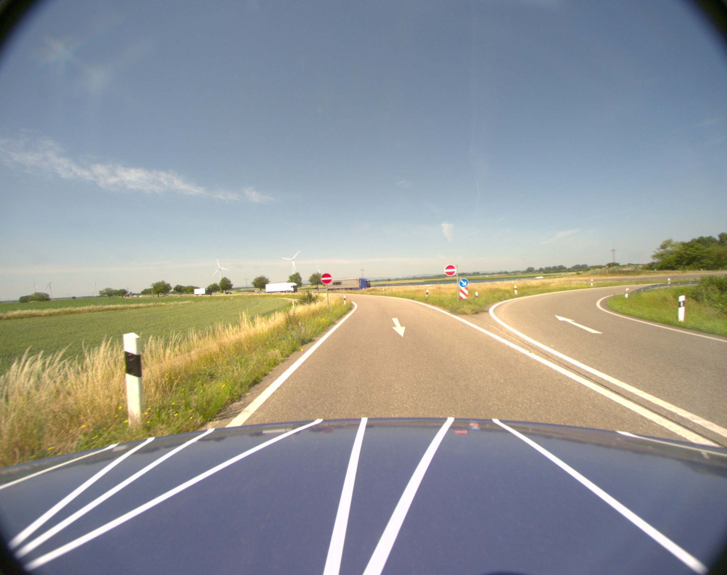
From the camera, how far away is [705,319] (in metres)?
11.0

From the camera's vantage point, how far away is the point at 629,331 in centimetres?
883

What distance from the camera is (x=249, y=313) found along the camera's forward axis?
3101cm

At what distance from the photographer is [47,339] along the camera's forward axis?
19840 millimetres

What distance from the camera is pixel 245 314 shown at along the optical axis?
2983 centimetres

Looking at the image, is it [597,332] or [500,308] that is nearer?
[597,332]

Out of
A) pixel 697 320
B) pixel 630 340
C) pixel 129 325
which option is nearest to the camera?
pixel 630 340

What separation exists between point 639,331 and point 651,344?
2.59m

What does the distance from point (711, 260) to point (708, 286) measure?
9205 centimetres

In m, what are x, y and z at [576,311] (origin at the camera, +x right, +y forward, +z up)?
(12.45, 15.02, -1.23)

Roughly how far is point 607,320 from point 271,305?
38651mm

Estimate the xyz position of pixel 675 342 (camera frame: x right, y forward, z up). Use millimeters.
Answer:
(8892, 7303, -1474)

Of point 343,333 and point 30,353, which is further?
point 30,353

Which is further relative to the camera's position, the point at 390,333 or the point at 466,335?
the point at 390,333

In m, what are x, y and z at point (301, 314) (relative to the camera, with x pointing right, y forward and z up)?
(-3.26, 13.06, -1.21)

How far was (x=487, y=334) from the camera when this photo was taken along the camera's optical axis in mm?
8324

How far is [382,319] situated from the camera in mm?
13581

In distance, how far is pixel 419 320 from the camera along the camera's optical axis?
1245 cm

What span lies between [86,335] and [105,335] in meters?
2.10

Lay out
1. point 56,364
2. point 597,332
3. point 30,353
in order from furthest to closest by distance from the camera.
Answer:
point 30,353, point 56,364, point 597,332

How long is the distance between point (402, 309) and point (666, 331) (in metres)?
12.6

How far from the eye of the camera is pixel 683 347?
21.6ft

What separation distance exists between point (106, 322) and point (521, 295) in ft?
145
